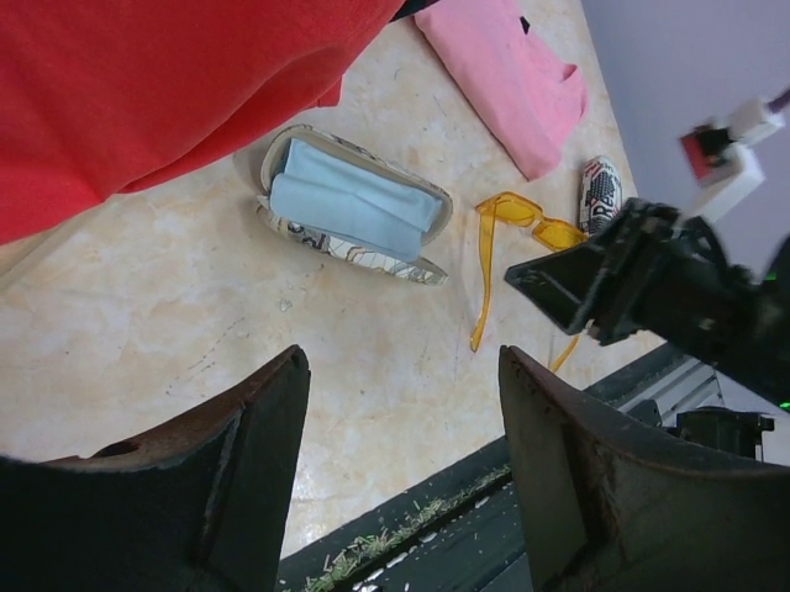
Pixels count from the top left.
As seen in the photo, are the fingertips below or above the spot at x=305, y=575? above
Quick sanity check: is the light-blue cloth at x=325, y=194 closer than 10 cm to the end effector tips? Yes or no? no
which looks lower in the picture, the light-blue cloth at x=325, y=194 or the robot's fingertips the robot's fingertips
